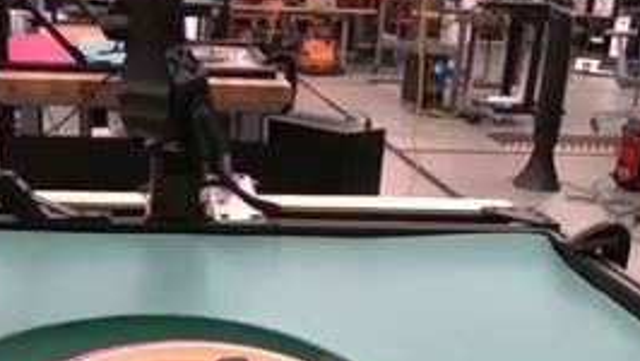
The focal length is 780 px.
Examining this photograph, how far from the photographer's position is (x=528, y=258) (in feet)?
2.47

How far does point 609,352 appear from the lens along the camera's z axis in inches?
22.52

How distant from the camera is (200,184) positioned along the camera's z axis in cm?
74.9

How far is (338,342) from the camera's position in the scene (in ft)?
1.80

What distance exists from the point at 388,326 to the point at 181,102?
27.4 centimetres

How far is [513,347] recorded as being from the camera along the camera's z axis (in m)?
0.56

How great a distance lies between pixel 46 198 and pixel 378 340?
1.312 ft

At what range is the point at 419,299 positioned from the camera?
25.19 inches

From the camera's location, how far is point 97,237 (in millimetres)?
730

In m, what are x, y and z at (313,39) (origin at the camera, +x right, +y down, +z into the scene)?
(-0.055, -0.763, 4.496)

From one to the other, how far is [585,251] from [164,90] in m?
0.40

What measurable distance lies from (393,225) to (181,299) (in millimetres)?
287

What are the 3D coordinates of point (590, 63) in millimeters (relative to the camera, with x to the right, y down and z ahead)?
(1456, -617, 4673)

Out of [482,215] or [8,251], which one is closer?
[8,251]

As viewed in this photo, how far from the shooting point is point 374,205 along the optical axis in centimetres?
85.0

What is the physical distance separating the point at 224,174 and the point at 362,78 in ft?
12.98

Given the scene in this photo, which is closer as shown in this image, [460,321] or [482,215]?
[460,321]

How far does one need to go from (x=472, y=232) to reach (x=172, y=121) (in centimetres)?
32.8

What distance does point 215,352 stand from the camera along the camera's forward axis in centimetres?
43.3

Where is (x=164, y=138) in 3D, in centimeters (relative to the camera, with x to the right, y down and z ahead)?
(-14.2, -3.8, 70.7)
